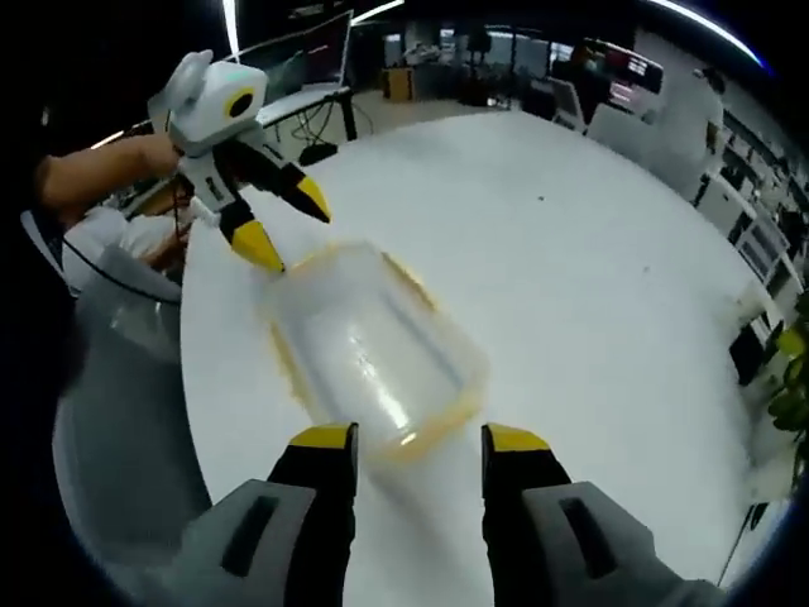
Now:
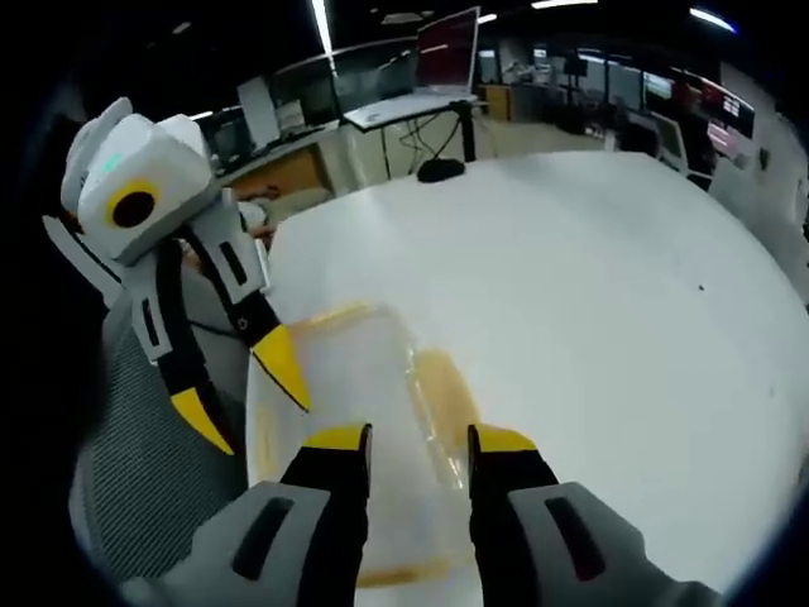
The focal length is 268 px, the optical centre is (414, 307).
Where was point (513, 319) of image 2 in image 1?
[355, 239]
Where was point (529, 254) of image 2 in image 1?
[374, 198]
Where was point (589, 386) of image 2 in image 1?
[411, 269]
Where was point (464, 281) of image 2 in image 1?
[323, 224]
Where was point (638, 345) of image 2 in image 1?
[461, 240]
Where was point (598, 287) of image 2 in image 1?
[428, 209]
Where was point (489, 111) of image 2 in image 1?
[391, 94]
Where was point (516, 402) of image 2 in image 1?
[353, 287]
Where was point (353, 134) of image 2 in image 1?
hidden
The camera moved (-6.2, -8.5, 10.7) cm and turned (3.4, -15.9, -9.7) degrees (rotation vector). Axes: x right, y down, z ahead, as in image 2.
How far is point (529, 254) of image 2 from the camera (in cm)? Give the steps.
Same point in image 1: (374, 198)
Lens distortion: too large to triangulate
Depth by eye ~ 29.9 cm
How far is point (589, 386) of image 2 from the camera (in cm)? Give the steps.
Same point in image 1: (411, 269)
Lens distortion: too large to triangulate
Depth by eye ~ 18.3 cm
